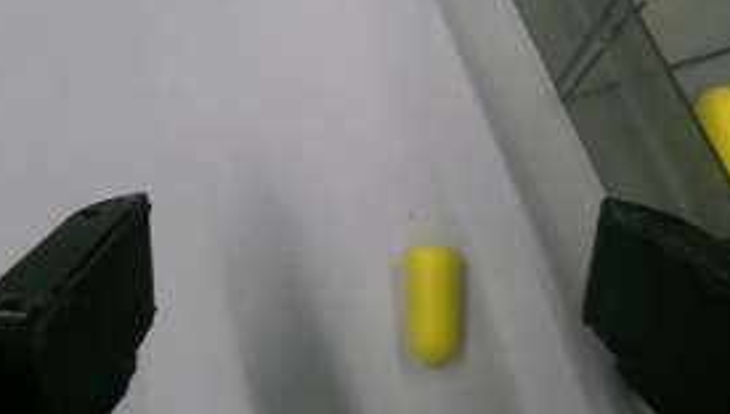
the spot at (343,141) to the spot at (211,359) straight line (centimetres):
6.1
the spot at (481,22) to the spot at (295,208) straight line (centimetres):
7.0
the spot at (654,380) to the spot at (14,75) straight line (centimetres):
16.2
further back: the spot at (654,380) or the spot at (14,75):
spot at (14,75)
camera depth of the spot at (635,144) (centimetres):
11.9
the spot at (343,141) depth (centimetres):
14.5
the spot at (211,359) camera distance (centimetres):
13.1
the spot at (481,22) distance to camera (centimetres):
15.5
